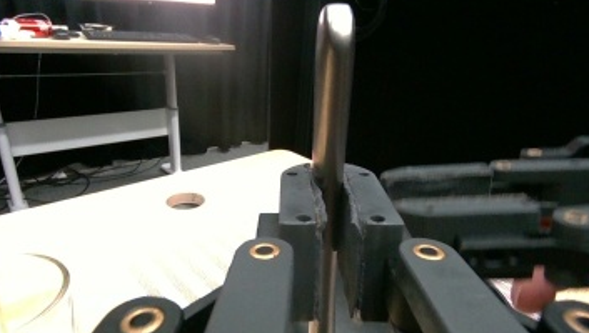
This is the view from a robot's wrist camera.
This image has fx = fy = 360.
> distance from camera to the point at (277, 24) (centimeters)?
It's 138 centimeters away.
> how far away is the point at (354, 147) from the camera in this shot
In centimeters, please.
Approximately 155 centimeters.
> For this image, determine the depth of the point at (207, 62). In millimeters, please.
2215 millimeters from the camera.
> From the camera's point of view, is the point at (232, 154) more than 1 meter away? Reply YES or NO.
YES
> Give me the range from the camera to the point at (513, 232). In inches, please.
Its depth is about 4 inches.
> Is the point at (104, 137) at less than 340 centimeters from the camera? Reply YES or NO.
YES
